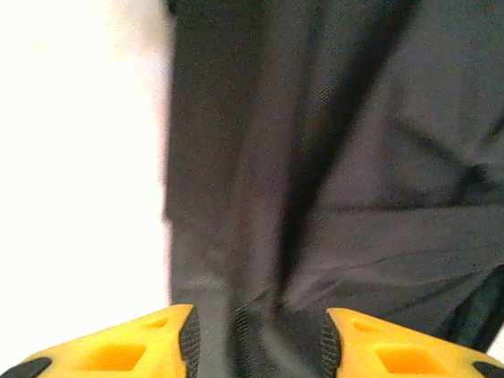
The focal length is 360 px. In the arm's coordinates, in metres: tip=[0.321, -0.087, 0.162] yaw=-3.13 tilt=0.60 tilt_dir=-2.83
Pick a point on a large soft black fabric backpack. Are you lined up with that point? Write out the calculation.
Large soft black fabric backpack: at (361, 146)
Going straight down, the gripper lands at: (127, 191)
Error right in the image ≈ 0.071 m
Error up in the image ≈ 0.036 m
Image right, in the arm's axes = (cos(yaw), sin(yaw)) = (cos(-3.13), sin(-3.13)) = (-1.000, -0.012)
Image up, in the arm's axes = (-sin(yaw), cos(yaw)) = (0.012, -1.000)
Move = error right · image right + error up · image up = 0.071 · (-1.000, -0.012) + 0.036 · (0.012, -1.000) = (-0.071, -0.037) m
New position = tip + move = (0.321, -0.087) + (-0.071, -0.037) = (0.250, -0.124) m
Length of the move = √((-0.071)² + (-0.037)²) = 0.080 m
Lined up (within 0.02 m)? 0.080 ≥ 0.02, so no
